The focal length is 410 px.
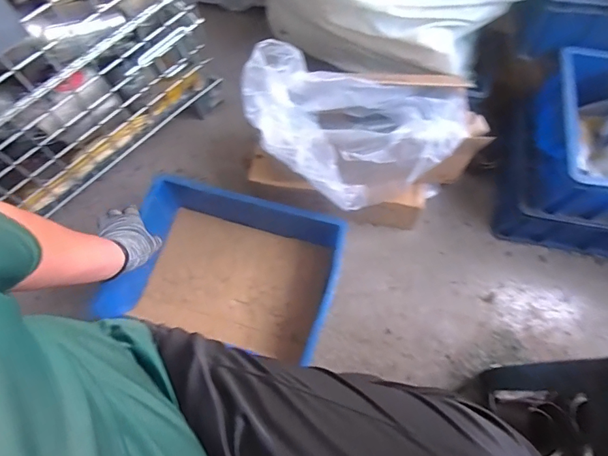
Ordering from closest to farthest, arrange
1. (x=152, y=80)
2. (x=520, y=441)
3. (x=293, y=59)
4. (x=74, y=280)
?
(x=520, y=441) < (x=74, y=280) < (x=293, y=59) < (x=152, y=80)

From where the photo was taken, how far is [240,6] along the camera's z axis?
115.5 cm

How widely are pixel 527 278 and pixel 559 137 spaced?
1.011ft

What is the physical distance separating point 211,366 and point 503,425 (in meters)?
0.288

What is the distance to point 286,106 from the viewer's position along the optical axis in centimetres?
65.3

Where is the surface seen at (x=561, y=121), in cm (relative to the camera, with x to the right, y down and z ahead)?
(48.2, -20.0, 75.3)

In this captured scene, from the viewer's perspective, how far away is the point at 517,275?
34.93 inches

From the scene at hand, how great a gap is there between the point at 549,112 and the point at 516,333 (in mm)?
447

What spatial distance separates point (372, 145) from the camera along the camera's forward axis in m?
0.635

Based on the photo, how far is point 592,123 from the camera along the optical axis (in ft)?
2.687

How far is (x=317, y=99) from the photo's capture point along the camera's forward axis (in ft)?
2.369

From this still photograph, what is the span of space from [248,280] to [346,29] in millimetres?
547

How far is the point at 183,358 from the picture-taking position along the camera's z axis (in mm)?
430

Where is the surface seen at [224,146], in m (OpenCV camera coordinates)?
(-0.200, -0.207, 1.017)

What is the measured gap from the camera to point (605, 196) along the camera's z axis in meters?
0.686

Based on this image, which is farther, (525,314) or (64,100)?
(525,314)

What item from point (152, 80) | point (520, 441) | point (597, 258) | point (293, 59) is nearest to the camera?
point (520, 441)

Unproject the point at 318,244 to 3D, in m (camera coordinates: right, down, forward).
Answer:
(0.032, 0.035, 0.878)

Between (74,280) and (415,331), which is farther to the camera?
(415,331)

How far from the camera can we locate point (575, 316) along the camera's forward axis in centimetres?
85.6

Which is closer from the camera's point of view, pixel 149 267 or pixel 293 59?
pixel 293 59

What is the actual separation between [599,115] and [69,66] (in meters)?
0.983

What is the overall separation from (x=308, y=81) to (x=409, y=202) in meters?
0.332
